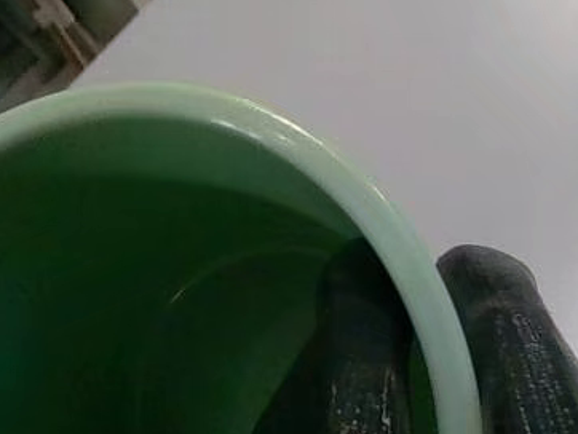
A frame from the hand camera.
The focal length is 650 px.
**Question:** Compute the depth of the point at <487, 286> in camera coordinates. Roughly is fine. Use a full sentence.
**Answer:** Along the camera's viewing axis, the point at <487, 286> is 3 inches out.

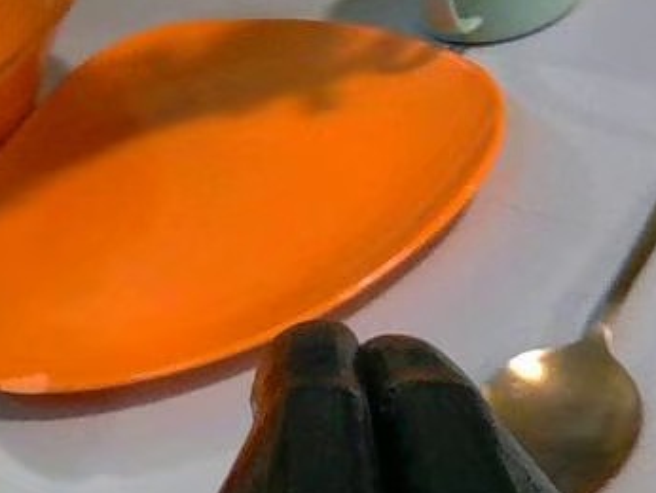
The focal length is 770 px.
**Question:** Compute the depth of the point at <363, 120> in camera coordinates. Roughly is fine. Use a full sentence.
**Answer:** Along the camera's viewing axis, the point at <363, 120> is 12 inches out.

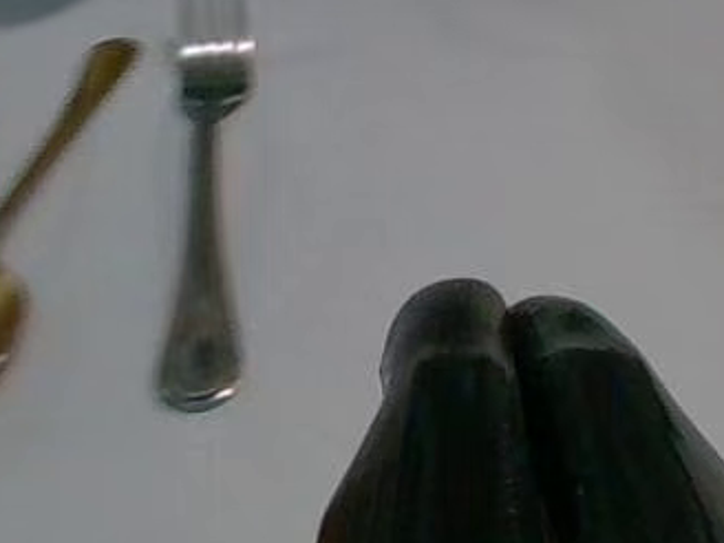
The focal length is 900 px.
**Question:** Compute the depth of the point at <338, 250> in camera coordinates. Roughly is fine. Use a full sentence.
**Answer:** Along the camera's viewing axis, the point at <338, 250> is 10 inches out.

